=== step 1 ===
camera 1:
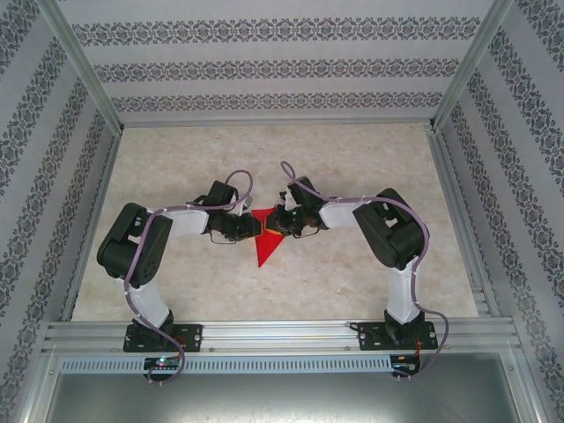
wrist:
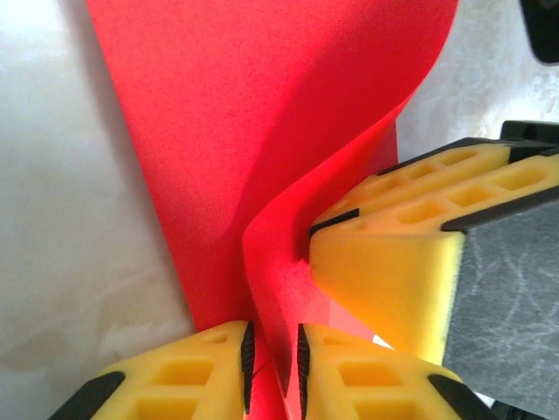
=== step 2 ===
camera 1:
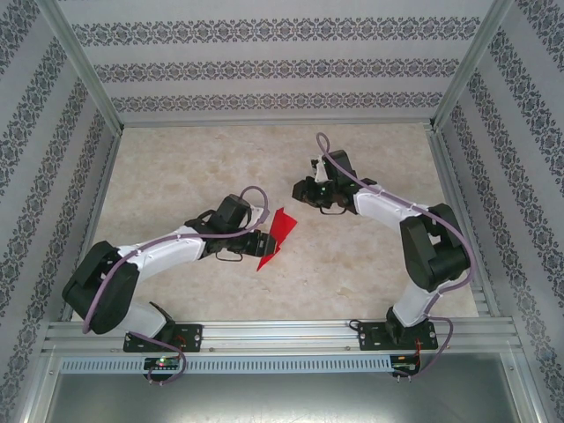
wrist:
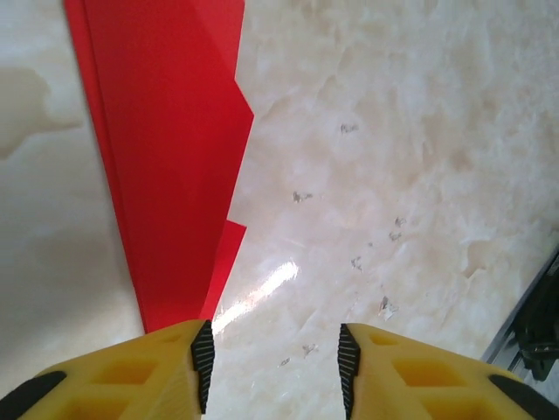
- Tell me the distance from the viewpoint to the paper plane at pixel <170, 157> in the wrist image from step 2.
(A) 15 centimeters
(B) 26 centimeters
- (A) 15 centimeters
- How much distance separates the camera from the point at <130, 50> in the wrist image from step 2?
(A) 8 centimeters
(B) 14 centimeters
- (B) 14 centimeters
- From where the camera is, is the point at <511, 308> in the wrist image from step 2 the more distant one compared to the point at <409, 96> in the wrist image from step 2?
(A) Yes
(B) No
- (A) Yes
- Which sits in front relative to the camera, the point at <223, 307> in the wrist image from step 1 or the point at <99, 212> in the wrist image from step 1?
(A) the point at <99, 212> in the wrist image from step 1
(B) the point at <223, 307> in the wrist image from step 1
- (A) the point at <99, 212> in the wrist image from step 1
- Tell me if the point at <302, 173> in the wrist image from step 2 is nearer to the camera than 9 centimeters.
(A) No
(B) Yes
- (A) No
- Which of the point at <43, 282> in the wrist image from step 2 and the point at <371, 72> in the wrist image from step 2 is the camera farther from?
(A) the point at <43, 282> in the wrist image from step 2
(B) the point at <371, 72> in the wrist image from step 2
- (B) the point at <371, 72> in the wrist image from step 2
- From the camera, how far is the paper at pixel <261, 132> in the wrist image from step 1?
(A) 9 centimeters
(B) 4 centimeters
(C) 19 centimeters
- (A) 9 centimeters
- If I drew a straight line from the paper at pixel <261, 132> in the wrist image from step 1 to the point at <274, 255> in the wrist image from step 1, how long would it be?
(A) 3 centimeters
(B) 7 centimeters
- (A) 3 centimeters
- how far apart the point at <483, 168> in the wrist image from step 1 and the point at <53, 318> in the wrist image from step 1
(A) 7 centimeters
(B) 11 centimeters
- (B) 11 centimeters
